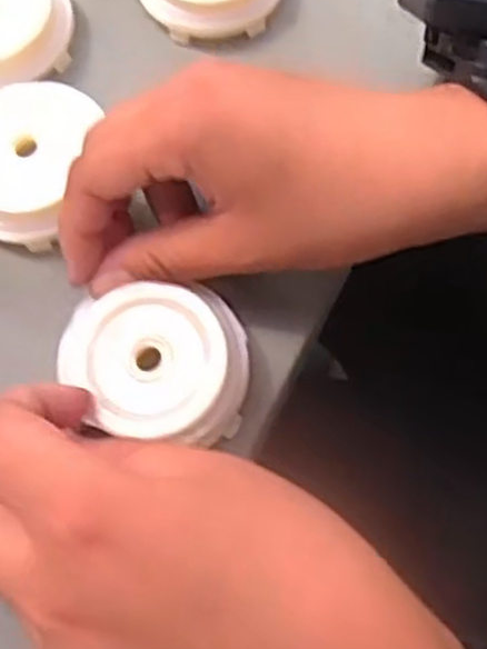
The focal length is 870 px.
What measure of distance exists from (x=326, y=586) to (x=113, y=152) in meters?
0.126

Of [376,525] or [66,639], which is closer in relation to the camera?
[66,639]

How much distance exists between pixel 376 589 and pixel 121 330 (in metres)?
0.110

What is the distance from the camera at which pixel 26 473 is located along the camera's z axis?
218 millimetres

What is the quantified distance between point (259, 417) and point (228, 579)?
8.3 cm

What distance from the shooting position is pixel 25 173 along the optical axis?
0.959 feet

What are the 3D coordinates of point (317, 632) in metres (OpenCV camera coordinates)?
(0.017, 0.068, 0.208)

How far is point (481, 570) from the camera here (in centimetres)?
35.8

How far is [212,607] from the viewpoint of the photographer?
0.208 m

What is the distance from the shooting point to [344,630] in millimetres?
208

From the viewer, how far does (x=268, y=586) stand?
20.9 centimetres

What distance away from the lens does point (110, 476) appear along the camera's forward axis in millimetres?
217

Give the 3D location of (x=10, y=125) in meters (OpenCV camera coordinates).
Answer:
(-0.081, -0.069, 0.298)

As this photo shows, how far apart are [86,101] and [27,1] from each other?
0.048m

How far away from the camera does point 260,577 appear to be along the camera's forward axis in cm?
20.9

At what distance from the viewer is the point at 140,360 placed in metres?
0.273

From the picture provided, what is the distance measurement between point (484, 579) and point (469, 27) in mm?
216

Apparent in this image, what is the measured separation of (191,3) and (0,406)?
0.543ft

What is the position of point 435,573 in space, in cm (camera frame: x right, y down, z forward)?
(7.6, 9.6, 36.1)
